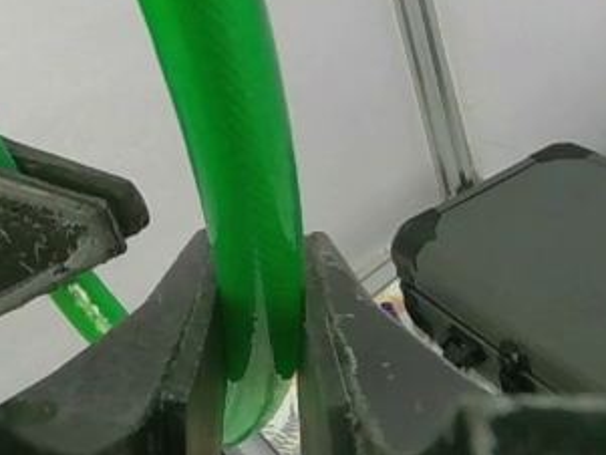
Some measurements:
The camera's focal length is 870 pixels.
- Range to the surface at (21,27) in centimeters? Leave out the unit.
= 68.0
- Quick one: the surface at (79,371) nearer the lens than the surface at (363,294)? (Y/N)
= Y.
- What is the depth value of the surface at (5,206) in centimeters? Leave out the unit.
= 19.7
- Straight-line distance, the surface at (59,403) to the surface at (79,371) in centimeters? Leave out the unit.
= 1.1
- What's the straight distance from the surface at (5,206) over to the surface at (21,27) in centimeters? Leave out the unit.
= 53.2
- Less than 4.9 cm between the lens and the surface at (59,403)? (Y/N)
= N.
- Camera distance of the surface at (311,85) in centimeters? Leave out the unit.
= 87.3
